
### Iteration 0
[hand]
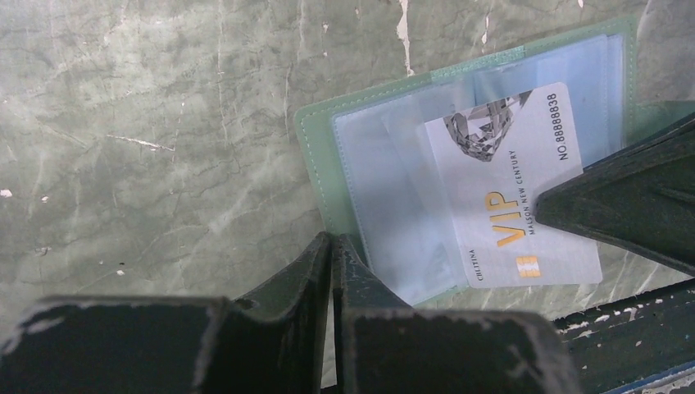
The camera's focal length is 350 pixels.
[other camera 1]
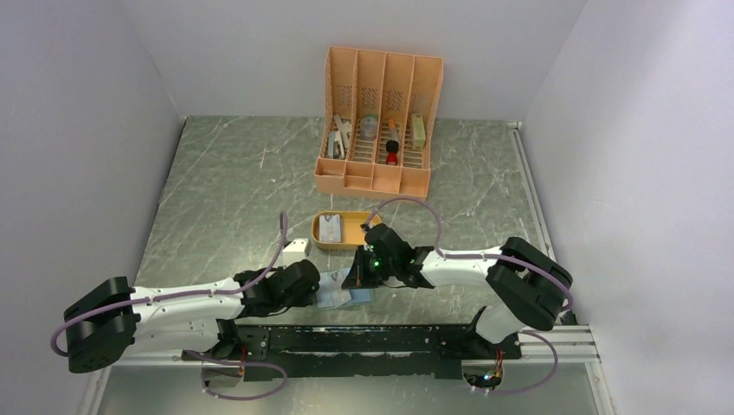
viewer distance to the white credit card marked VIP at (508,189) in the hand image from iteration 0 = 0.141 m.
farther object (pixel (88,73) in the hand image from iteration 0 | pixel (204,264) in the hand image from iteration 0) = Pixel (204,264) in the hand image from iteration 0.

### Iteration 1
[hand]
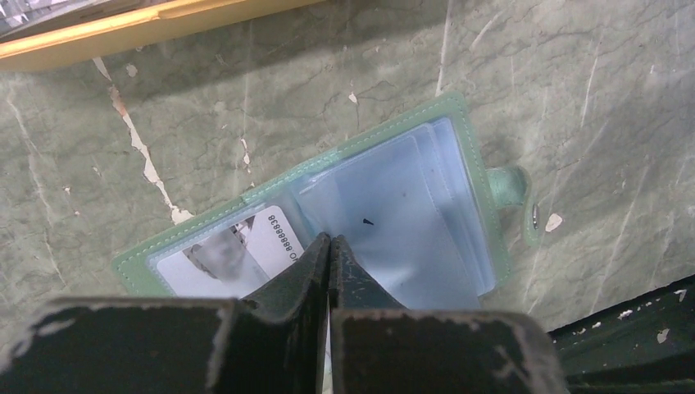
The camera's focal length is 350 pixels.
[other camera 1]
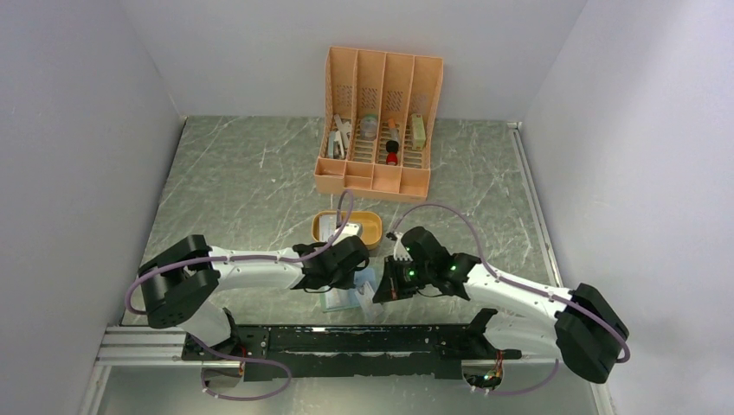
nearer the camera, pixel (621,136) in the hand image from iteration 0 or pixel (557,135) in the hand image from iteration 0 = Pixel (557,135) in the hand image from iteration 0.
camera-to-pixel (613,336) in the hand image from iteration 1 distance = 0.222 m.
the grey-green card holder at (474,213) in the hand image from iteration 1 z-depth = 0.171 m.
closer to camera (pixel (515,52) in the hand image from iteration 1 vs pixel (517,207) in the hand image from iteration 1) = Pixel (515,52) in the hand image from iteration 1.
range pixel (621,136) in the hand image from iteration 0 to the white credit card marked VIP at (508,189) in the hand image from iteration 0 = 0.086 m.
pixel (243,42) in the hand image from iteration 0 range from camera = 0.125 m.
